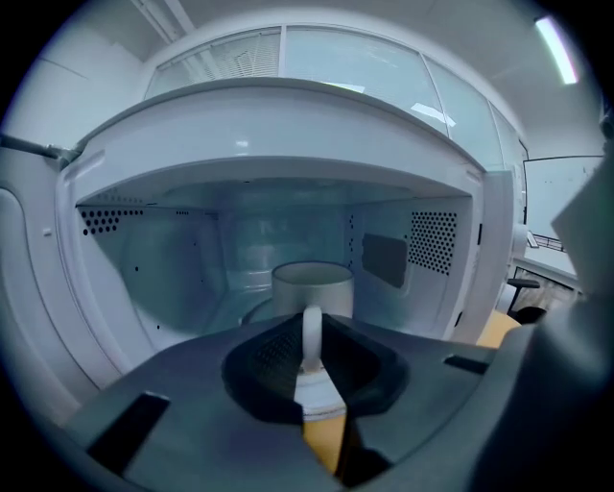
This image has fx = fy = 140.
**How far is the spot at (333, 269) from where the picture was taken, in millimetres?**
Looks like 145 millimetres.

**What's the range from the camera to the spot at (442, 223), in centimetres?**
Roughly 11.8 centimetres.

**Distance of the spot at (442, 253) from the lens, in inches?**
Somewhere near 4.7 inches.

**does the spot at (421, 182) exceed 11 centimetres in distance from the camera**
nope

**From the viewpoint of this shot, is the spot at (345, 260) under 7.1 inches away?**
nope

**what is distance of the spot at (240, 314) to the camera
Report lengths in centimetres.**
Its depth is about 21.3 centimetres.

